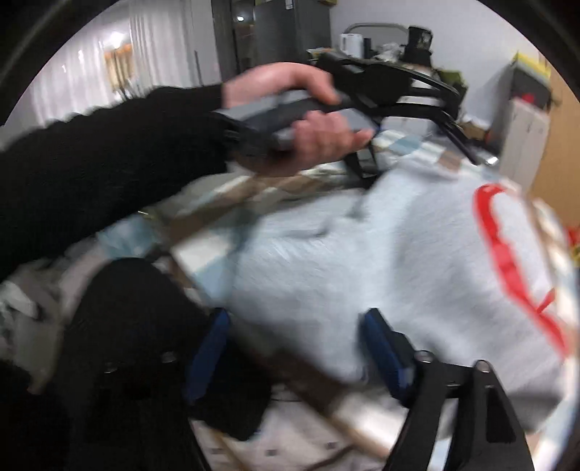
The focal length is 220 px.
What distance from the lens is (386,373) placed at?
0.259ft

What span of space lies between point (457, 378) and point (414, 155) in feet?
1.64

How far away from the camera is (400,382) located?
6.6 centimetres

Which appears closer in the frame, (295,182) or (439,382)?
(439,382)

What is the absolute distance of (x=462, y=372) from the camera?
63mm

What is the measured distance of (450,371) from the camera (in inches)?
2.51

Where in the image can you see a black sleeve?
(109, 156)

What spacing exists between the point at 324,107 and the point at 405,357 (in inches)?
5.63

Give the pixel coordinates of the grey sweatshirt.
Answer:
(399, 261)

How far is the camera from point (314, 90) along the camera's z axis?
4.34 inches

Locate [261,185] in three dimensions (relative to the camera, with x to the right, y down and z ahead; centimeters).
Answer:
(-5.1, -9.4, 31.2)

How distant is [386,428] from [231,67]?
8.389ft

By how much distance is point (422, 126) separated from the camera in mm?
1049

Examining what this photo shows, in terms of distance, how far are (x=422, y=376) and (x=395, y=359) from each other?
0.01 meters

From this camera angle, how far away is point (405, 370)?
6.8 cm

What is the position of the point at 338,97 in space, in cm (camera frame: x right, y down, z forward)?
(2.7, -10.0, 12.0)

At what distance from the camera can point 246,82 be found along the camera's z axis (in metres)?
0.10
